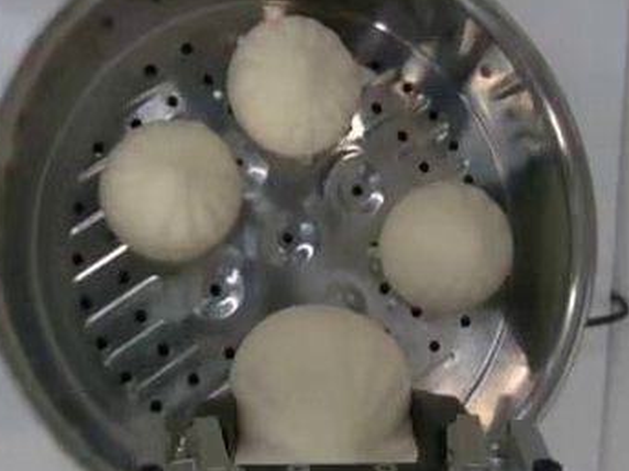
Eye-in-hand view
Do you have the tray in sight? yes
